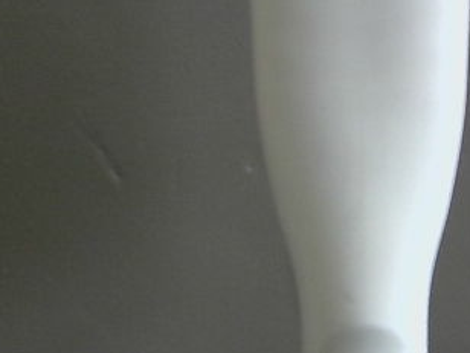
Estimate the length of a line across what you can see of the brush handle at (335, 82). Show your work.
True size ≈ 3.5 cm
Endpoints: (257, 82), (464, 82)
Size in pixels = 464 - 257 = 207 px
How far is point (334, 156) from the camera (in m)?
0.113
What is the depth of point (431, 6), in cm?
11.3
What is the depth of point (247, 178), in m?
0.230
